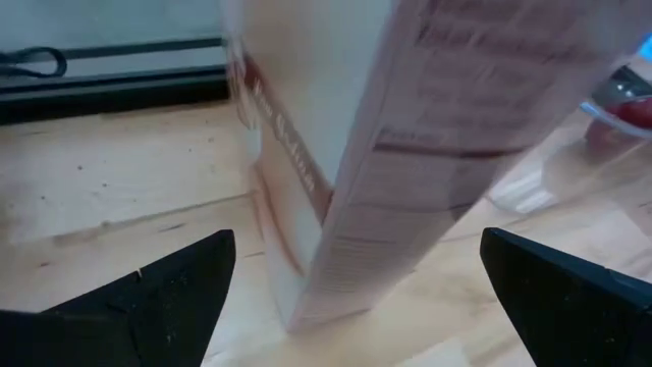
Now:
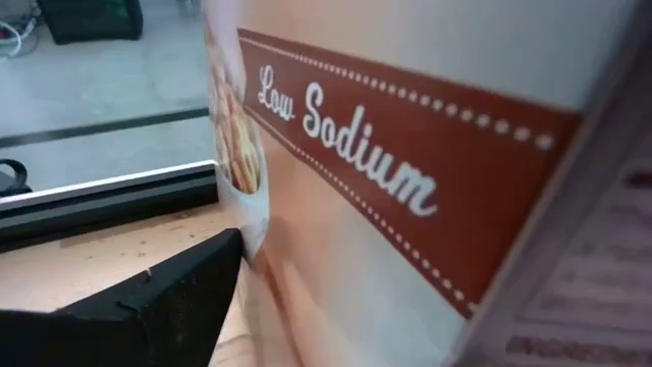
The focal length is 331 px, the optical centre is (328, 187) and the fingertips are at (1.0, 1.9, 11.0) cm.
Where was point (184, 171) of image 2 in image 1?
[198, 68]
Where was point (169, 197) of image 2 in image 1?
[186, 88]
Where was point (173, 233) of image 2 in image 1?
[192, 119]
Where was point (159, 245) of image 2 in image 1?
[180, 126]
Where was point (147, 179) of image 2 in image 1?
[165, 72]
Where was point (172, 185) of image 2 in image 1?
[188, 78]
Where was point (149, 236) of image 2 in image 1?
[172, 118]
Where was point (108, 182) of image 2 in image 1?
[132, 71]
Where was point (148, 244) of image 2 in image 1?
[171, 124]
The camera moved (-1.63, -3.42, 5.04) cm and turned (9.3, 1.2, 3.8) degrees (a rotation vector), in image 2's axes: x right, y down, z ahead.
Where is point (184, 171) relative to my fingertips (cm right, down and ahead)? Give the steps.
Same point in image 1: (198, 68)
Lens distortion: small
Corrected for the turn = (198, 68) rotated by (-9.3, -1.2, -3.8) degrees = (190, 134)
Disparity in y = 134 − 171 = -37 px
Pixels from centre = 134 − 187 = -53 px
Depth = (focal length × move down − pixels from centre × move ahead) ÷ disparity = (331 × (-3.42) − (-53) × 5.04) ÷ (-37) = (-1132.02 − (-267.12)) ÷ (-37) = -864.9 ÷ (-37) = 23.4 cm
Right of the camera = (x − centre x) × depth ÷ focal length = (184 − 328) × 23.4 ÷ 331 = -10.2 cm
Down from the camera = (y − centre y) × depth ÷ focal length = (171 − 187) × 23.4 ÷ 331 = -1.1 cm
Offset = (right, down, depth) − fingertips = (-10.2, -1.1, 23.4) − (1.0, 1.9, 11.0) = (-11.2, -3.0, 12.4) cm
Between the fingers? no
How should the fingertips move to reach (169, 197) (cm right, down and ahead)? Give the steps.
Same point in image 1: (186, 88)
Lens distortion: small
Corrected for the turn = (186, 88) rotated by (-9.3, -1.2, -3.8) degrees = (178, 153)
Disparity in y = 153 − 197 = -44 px
Pixels from centre = 153 − 187 = -34 px
Depth = (focal length × move down − pixels from centre × move ahead) ÷ disparity = (331 × (-3.42) − (-34) × 5.04) ÷ (-44) = (-1132.02 − (-171.36)) ÷ (-44) = -960.66 ÷ (-44) = 21.8 cm
Right of the camera = (x − centre x) × depth ÷ focal length = (169 − 328) × 21.8 ÷ 331 = -10.5 cm
Down from the camera = (y − centre y) × depth ÷ focal length = (197 − 187) × 21.8 ÷ 331 = 0.7 cm
Offset = (right, down, depth) − fingertips = (-10.5, 0.7, 21.8) − (1.0, 1.9, 11.0) = (-11.5, -1.2, 10.8) cm
Between the fingers? no
